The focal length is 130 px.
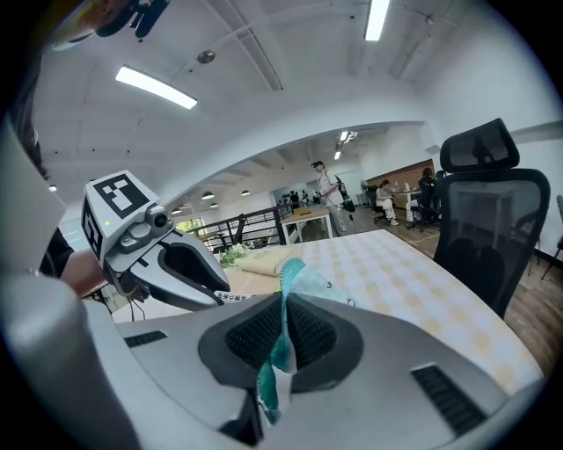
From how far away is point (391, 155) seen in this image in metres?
3.25

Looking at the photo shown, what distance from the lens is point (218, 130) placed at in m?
2.59

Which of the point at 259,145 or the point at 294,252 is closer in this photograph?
the point at 294,252

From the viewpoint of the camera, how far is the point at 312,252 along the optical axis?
2.000 feet

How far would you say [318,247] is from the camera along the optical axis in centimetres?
65.1

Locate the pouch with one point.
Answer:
[302,282]

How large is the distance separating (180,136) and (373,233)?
188.76 inches

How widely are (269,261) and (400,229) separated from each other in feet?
10.38

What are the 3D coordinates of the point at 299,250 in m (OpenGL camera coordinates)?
(0.078, -0.120, -0.667)

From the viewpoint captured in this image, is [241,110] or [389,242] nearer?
[389,242]

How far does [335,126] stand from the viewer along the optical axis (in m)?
2.08

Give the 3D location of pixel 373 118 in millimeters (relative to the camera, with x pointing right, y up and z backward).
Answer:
(1725, 2115, -1839)

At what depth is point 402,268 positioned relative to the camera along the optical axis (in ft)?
0.98

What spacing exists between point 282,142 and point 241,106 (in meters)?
1.42

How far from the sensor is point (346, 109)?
76.35 inches

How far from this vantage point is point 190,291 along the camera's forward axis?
0.11 meters

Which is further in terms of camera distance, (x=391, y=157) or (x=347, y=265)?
(x=391, y=157)

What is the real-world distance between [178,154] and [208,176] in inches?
57.78
